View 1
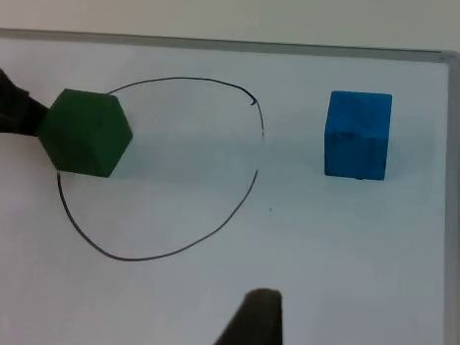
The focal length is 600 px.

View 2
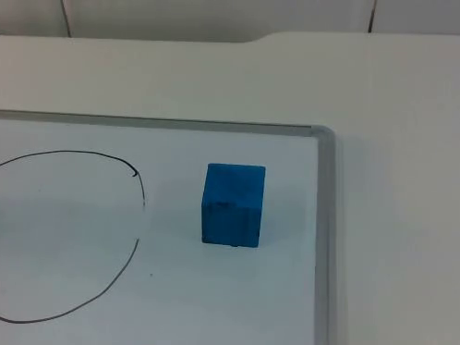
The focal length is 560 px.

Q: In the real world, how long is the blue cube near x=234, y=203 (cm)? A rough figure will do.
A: 7
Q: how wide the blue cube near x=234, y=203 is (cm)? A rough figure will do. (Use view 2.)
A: 5
